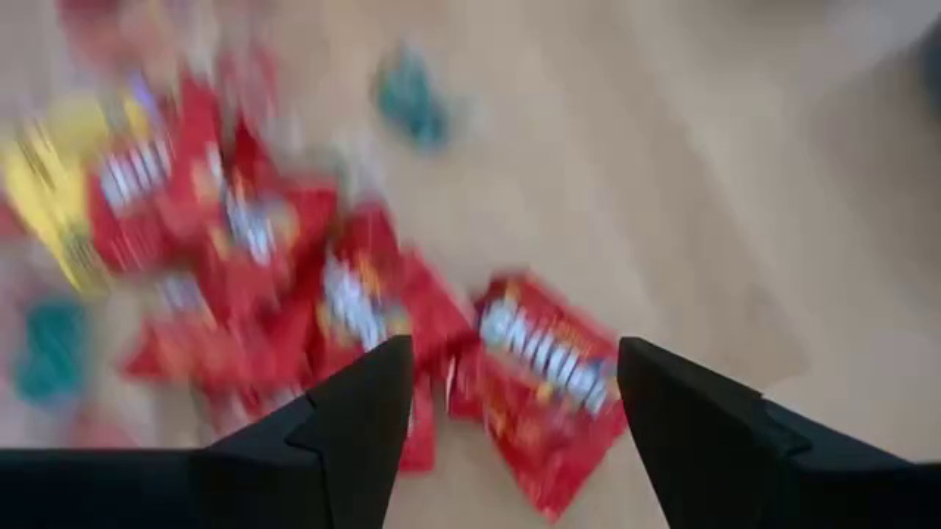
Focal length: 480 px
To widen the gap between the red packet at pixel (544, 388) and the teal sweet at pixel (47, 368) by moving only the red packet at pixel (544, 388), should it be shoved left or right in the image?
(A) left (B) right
B
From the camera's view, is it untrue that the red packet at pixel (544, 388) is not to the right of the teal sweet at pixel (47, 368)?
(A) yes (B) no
A
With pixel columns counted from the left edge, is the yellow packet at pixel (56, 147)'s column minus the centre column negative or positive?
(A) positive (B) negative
B
